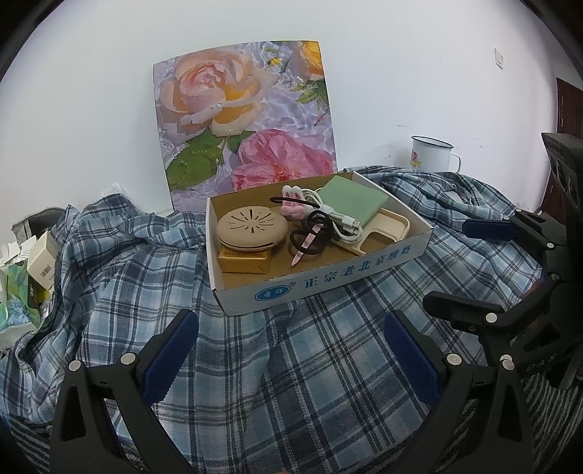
Q1. What's the depth of the round tan disc at pixel column 252, row 230 in this frame (cm)? Use a full sentence.
A1. The scene depth at the round tan disc at pixel column 252, row 230 is 23.8 centimetres.

Q2. Distance of the pink-and-white soft toy at pixel column 293, row 207 relative to the cardboard box at pixel column 317, row 288 (cm)? Use a full sentence.
A2. The distance of the cardboard box at pixel column 317, row 288 from the pink-and-white soft toy at pixel column 293, row 207 is about 10.0 centimetres.

Q3. Looking at this photo, what's the depth of the cream phone case at pixel column 388, row 228 (cm)? Use a full sentence.
A3. Along the camera's viewing axis, the cream phone case at pixel column 388, row 228 is 25.4 centimetres out.

Q4. Can you tell me whether the surface at column 172, row 187 or the cardboard box at pixel column 317, row 288 is closer to the camera? Use a full sentence.
A4. Of the surface at column 172, row 187 and the cardboard box at pixel column 317, row 288, the one in front from the camera's view is the cardboard box at pixel column 317, row 288.

Q5. Please tell me whether the surface at column 284, row 66 or the blue checked cloth at pixel column 120, row 277 is farther from the camera. Use a full sentence.
A5. Seen from the camera, of the surface at column 284, row 66 and the blue checked cloth at pixel column 120, row 277 the further one is the surface at column 284, row 66.

